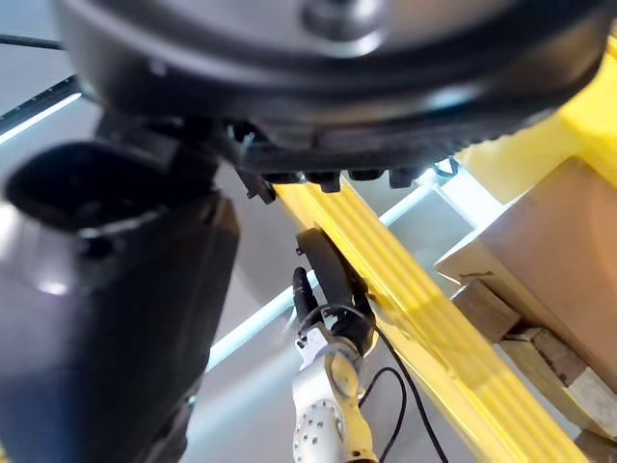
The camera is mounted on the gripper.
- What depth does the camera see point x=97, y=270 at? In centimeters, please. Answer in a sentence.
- Its depth is about 4.1 centimetres.
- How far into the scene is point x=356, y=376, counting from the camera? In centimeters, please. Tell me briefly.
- Maybe 29.5 centimetres.
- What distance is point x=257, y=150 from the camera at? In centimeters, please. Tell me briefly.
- 6.3 centimetres.
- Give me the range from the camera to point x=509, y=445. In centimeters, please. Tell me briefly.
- Looks like 26.2 centimetres.
